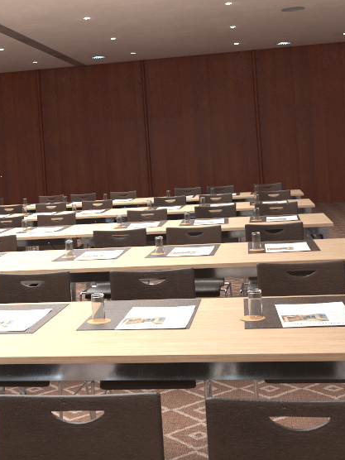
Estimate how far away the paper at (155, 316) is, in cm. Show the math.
Endpoints: (123, 318), (191, 317)
Actual span: about 28.9 cm
Span in pixels = sqrt((191 - 123)^2 + (318 - 317)^2) = 68 px
Focal length: about 730 px
Depth = focal length * actual span / span in pixels = 730 * 28.9 / 68 = 310.2 cm
